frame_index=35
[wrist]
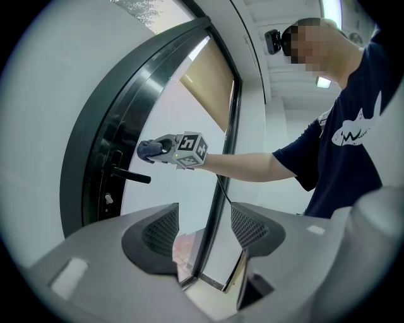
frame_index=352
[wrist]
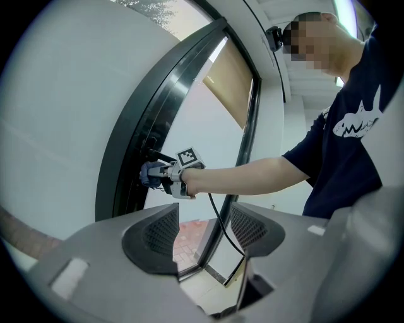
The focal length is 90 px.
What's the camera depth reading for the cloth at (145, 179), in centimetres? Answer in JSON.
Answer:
{"value_cm": 30.5}
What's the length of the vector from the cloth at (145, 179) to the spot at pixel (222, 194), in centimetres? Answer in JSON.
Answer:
{"value_cm": 66.1}
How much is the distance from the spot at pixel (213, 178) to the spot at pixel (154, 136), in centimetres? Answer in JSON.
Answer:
{"value_cm": 27.6}
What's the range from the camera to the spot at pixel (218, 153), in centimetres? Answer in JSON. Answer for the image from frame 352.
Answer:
{"value_cm": 66.5}
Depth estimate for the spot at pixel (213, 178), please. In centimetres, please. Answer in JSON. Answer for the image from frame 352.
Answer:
{"value_cm": 26.9}
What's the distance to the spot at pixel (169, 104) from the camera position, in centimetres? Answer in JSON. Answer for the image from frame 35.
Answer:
{"value_cm": 37.7}
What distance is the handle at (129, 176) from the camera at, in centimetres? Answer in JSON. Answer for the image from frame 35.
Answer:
{"value_cm": 22.8}
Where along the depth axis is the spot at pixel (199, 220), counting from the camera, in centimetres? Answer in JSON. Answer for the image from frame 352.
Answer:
{"value_cm": 64.1}
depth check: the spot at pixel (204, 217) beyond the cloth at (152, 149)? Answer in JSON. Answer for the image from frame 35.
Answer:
{"value": true}
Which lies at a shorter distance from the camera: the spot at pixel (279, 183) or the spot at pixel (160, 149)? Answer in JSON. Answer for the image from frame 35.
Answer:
{"value": "spot at pixel (160, 149)"}
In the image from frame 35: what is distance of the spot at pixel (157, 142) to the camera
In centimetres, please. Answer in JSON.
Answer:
{"value_cm": 28.5}
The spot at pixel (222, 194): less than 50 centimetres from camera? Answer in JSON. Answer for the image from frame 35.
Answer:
{"value": false}
